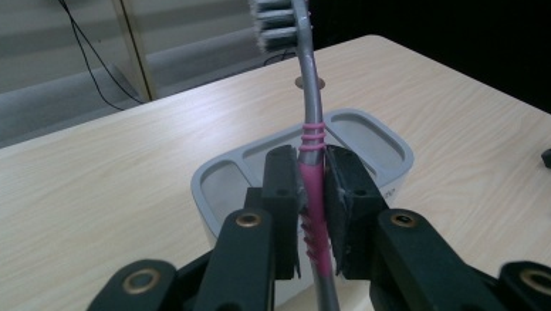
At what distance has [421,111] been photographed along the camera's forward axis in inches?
17.71

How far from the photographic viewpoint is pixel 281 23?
0.09 metres

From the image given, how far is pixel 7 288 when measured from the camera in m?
0.26

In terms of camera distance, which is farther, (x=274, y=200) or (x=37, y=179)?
(x=37, y=179)

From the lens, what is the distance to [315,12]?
160.4 centimetres

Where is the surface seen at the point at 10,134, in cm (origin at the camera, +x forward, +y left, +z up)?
(128.7, 110.1, 8.8)

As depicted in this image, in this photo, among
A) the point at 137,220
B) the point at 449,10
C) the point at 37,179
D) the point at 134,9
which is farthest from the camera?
the point at 134,9

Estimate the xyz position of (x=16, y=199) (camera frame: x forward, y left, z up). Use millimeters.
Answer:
(318, 266, -45)

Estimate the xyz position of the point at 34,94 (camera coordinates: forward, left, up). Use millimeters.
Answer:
(1352, 1054, 267)

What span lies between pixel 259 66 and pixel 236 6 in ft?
1.31

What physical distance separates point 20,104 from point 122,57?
48.5 cm

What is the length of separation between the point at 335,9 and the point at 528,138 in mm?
1330

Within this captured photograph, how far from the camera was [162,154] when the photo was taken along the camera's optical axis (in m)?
0.37

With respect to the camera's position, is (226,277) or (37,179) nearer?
(226,277)

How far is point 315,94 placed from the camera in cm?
9.3

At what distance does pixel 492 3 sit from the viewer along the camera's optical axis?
0.96 metres

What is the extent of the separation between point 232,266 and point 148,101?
5.308 feet

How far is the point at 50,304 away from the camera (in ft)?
0.81

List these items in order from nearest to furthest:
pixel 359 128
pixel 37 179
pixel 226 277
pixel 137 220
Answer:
pixel 226 277
pixel 359 128
pixel 137 220
pixel 37 179

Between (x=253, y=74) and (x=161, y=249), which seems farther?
(x=253, y=74)

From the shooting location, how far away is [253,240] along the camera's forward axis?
0.07m

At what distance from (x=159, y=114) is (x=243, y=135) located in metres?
0.13

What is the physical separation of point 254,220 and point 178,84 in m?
1.72
